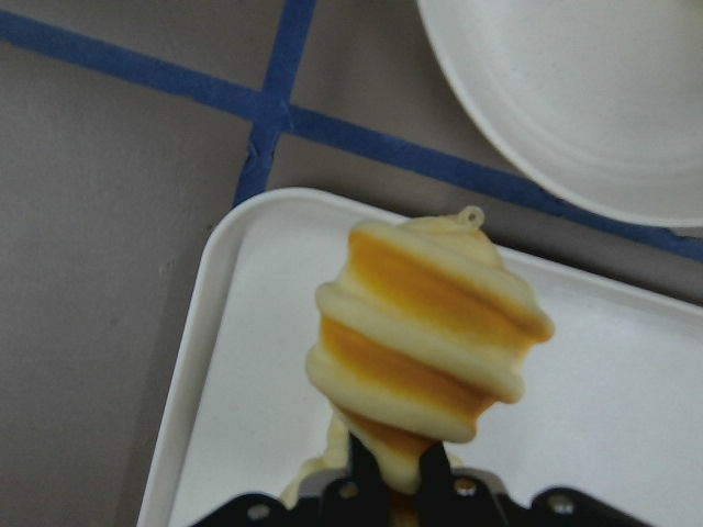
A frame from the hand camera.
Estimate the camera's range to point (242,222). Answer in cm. Point (242,222) sits about 18.4 cm away.
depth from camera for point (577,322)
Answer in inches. It's roughly 8.2 in from the lens.
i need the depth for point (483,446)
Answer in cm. Depth: 22.1 cm.
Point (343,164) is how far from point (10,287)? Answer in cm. Straight line: 13.4 cm.
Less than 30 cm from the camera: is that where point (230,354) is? yes
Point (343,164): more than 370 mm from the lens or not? no
